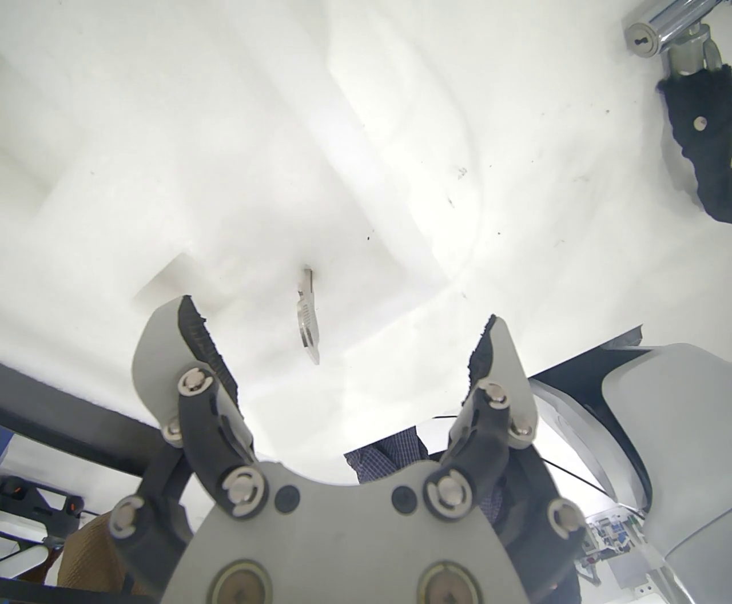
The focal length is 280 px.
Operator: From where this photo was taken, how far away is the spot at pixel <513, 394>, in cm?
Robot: around 8.9 centimeters
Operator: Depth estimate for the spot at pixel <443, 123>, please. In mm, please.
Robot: around 125 millimeters
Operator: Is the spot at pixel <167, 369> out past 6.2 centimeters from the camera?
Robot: yes
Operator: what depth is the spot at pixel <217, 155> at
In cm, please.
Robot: around 9.7 centimeters
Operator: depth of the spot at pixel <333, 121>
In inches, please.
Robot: around 4.7 inches
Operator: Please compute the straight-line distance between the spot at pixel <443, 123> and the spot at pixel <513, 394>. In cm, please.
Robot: around 12.1 centimeters
